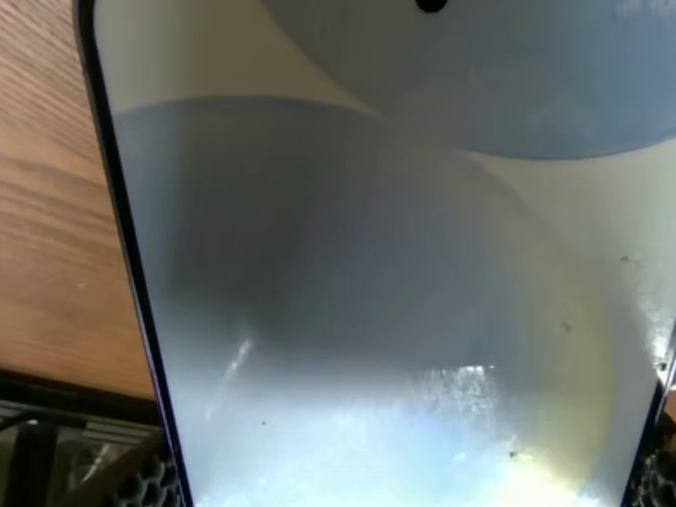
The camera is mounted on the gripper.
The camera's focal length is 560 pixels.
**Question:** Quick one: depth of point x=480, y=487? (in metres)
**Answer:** Somewhere near 0.087 metres.

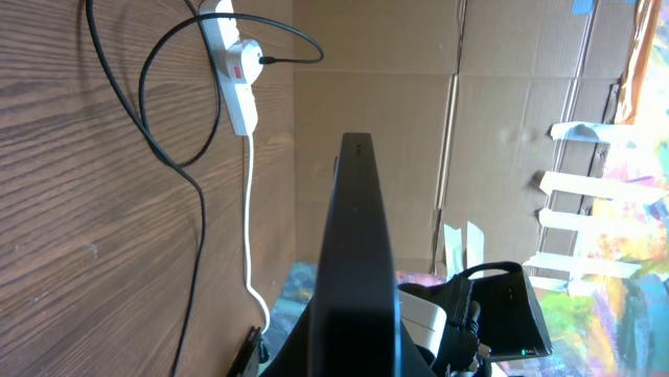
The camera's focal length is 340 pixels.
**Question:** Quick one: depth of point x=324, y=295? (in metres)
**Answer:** Somewhere near 0.060 metres.

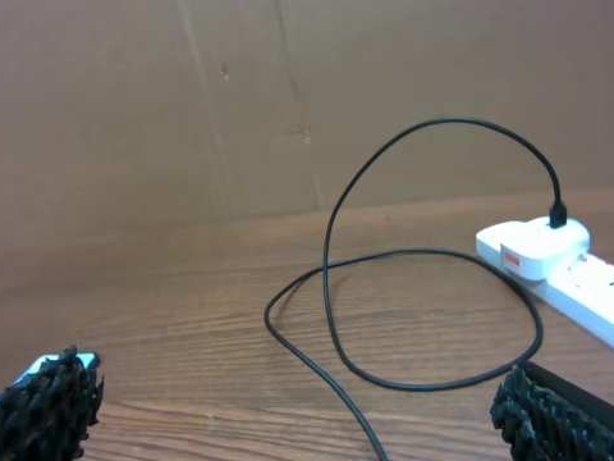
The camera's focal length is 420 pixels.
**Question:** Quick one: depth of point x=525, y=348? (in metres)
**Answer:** Somewhere near 0.325 metres.

